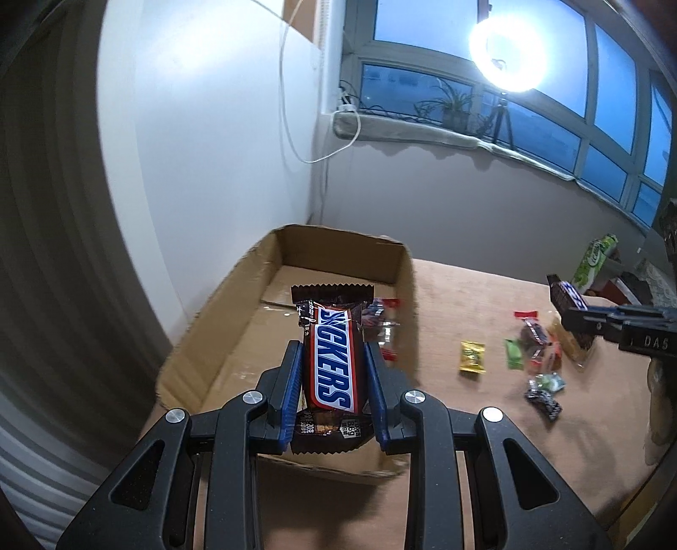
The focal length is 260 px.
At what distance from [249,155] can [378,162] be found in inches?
18.46

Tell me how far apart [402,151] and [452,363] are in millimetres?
618

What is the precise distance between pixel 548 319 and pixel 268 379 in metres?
0.416

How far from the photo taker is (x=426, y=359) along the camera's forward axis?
0.248 metres

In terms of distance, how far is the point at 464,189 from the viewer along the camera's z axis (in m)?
0.681

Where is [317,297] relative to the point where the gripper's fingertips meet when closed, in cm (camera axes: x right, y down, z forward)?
(-0.8, -2.6, 0.3)

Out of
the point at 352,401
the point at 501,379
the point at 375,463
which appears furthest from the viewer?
the point at 501,379

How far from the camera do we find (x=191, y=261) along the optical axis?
24.6cm

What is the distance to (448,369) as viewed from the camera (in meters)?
0.237

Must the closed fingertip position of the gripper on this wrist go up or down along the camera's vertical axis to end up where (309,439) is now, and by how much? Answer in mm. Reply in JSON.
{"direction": "down", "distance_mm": 28}

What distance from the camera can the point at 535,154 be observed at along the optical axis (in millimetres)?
1118

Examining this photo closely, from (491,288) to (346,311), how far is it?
1.069 feet

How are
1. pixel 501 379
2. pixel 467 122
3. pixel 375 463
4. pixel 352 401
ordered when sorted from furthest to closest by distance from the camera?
pixel 467 122, pixel 501 379, pixel 375 463, pixel 352 401

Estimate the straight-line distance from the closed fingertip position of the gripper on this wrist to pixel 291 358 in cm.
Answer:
3.3

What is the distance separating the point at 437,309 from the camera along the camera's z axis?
0.307 m

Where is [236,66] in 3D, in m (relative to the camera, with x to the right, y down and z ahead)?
(-0.117, -0.258, 0.218)

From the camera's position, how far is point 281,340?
25.3 cm

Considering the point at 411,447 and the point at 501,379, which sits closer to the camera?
the point at 411,447

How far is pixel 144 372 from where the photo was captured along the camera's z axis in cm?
28.0

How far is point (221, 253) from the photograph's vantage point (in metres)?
0.309

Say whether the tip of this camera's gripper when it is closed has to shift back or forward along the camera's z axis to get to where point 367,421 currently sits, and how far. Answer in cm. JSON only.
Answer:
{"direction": "back", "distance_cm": 3.8}

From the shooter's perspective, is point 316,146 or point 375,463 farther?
point 316,146

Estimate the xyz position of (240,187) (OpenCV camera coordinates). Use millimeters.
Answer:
(-126, -127, 322)

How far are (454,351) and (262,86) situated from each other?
0.437 m

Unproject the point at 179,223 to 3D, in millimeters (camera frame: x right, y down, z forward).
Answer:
(-147, -55, 214)

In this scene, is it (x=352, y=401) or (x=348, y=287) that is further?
(x=348, y=287)

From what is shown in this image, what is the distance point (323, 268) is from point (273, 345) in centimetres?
13.4
